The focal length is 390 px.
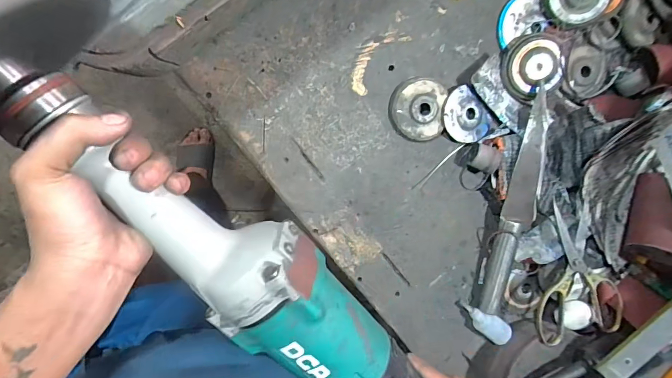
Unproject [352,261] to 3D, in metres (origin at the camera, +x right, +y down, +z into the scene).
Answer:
(0.023, 0.102, 0.543)

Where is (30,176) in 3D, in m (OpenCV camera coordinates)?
(-0.174, -0.007, 0.221)

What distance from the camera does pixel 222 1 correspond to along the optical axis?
347 mm

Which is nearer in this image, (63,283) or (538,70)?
(63,283)

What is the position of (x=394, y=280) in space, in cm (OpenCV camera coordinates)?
(8.4, 13.2, 55.7)

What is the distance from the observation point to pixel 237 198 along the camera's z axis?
1.371 metres

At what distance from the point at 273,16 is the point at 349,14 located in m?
0.094

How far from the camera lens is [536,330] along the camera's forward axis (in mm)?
548

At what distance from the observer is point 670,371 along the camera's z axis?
0.618 meters

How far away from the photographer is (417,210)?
0.543 meters

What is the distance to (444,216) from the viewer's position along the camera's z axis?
0.547 meters

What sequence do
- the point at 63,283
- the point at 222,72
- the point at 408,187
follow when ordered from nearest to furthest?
1. the point at 63,283
2. the point at 222,72
3. the point at 408,187

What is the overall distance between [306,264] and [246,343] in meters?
0.078

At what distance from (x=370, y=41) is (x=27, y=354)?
0.451 meters

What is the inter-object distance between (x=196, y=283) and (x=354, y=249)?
0.935 ft

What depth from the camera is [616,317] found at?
21.30 inches

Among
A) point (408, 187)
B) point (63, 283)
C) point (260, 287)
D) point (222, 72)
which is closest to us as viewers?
point (63, 283)

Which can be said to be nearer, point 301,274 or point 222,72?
point 301,274

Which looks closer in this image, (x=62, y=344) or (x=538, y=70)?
(x=62, y=344)

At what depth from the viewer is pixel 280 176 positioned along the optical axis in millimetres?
511

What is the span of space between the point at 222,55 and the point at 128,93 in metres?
0.963

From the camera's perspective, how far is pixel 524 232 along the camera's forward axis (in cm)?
54.7

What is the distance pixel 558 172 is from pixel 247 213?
3.485 feet
